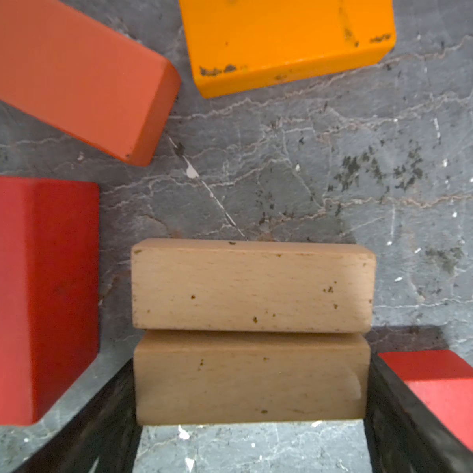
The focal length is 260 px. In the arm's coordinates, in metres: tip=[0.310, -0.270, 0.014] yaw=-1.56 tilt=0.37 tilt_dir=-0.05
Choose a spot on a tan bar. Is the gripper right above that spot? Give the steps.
Tan bar: at (252, 393)
Going straight down, the gripper lands at: (252, 376)
Error right in the picture ≈ -0.001 m
Error up in the picture ≈ 0.005 m, ignoring height (the point only appears below the landing spot because of the viewpoint)
Picture right, in the arm's axes = (cos(yaw), sin(yaw)) = (cos(-1.56), sin(-1.56)) = (0.011, -1.000)
Picture up, in the arm's axes = (-sin(yaw), cos(yaw)) = (1.000, 0.011)
Move = error right * picture right + error up * picture up = -0.001 * (0.011, -1.000) + 0.005 * (1.000, 0.011) = (0.005, 0.001) m
New position = tip + move = (0.310, -0.270) + (0.005, 0.001) = (0.315, -0.269) m
Length of the move = sqrt(0.005^2 + 0.001^2) = 0.005 m
Lined up (within 0.02 m)? 0.005 < 0.02, so yes
